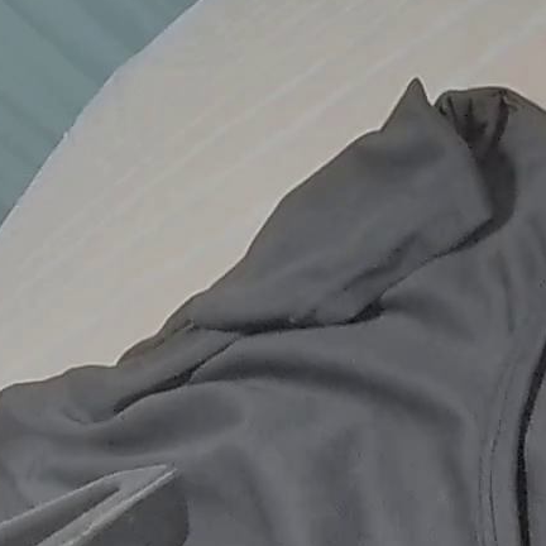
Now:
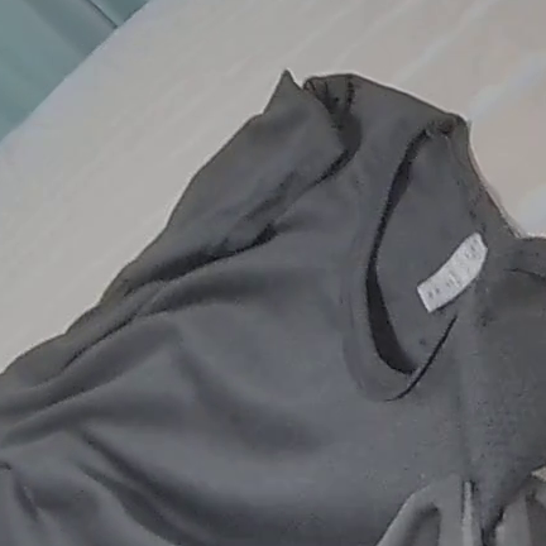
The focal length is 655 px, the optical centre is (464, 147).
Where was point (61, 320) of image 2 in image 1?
[118, 338]
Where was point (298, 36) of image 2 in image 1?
[435, 11]
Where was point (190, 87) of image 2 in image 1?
[302, 53]
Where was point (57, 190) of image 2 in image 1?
[151, 148]
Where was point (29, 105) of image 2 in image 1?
[150, 34]
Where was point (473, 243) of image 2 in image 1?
out of view
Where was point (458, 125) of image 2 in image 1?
out of view
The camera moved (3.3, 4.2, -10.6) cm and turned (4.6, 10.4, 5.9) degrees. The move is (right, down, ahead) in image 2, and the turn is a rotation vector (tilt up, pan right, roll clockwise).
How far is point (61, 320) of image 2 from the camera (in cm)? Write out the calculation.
Same point in image 1: (118, 338)
Lens distortion: too large to triangulate
Estimated depth ≈ 44.1 cm
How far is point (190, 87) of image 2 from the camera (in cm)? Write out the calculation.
Same point in image 1: (302, 53)
Lens distortion: too large to triangulate
Estimated depth ≈ 62.3 cm
